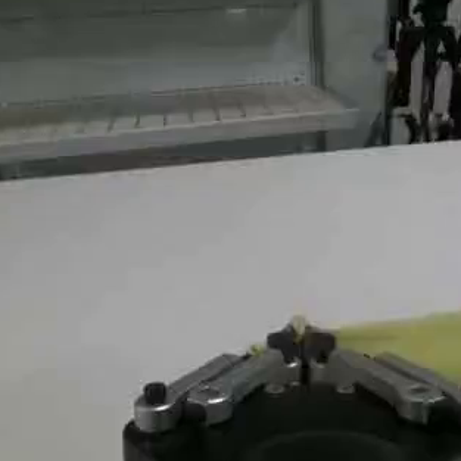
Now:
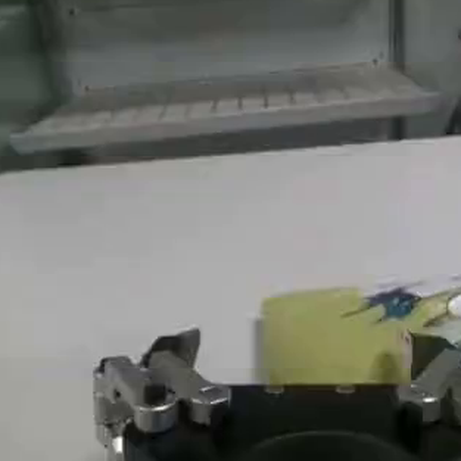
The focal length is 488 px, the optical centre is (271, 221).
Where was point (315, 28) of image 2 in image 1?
[238, 46]
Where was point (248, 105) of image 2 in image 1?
[172, 120]
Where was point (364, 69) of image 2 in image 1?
[287, 87]
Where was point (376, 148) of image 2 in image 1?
[305, 160]
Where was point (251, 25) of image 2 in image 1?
[172, 42]
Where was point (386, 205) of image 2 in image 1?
[319, 215]
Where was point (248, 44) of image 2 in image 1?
[170, 61]
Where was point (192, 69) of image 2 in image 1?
[112, 85]
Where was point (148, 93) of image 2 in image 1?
[65, 108]
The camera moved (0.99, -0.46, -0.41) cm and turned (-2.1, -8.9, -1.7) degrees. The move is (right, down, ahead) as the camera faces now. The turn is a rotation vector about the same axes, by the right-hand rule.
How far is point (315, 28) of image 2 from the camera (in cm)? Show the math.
In image 1: (238, 46)
Lens distortion: small
Corrected for the turn = (238, 46) rotated by (2.1, 8.9, 1.7) degrees = (320, 25)
Parallax in x = 320 - 315 = 5 px, too small to triangulate
Estimated depth ≈ 130.0 cm
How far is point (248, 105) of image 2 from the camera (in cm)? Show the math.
In image 1: (172, 120)
Lens distortion: small
Corrected for the turn = (172, 120) rotated by (2.1, 8.9, 1.7) degrees = (252, 101)
Parallax in x = 252 - 248 = 4 px, too small to triangulate
Estimated depth ≈ 108.9 cm
